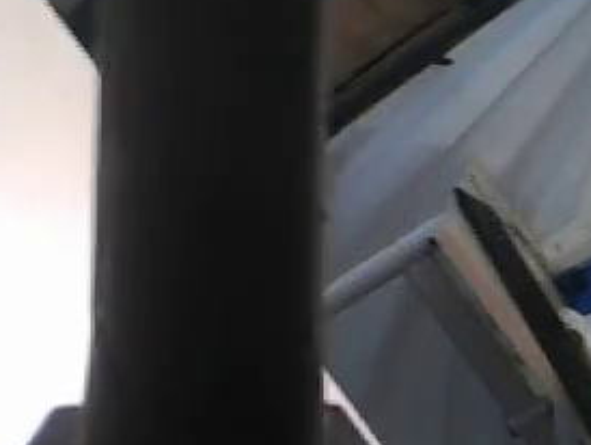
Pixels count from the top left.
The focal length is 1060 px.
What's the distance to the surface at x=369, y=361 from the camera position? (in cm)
about 215.5 cm

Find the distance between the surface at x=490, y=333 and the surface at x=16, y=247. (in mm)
about 1379 mm

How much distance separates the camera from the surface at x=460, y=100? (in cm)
about 215.1 cm

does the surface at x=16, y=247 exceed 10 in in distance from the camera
yes

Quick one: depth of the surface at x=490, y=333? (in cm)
about 183.6 cm

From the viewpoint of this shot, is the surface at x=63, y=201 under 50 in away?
yes

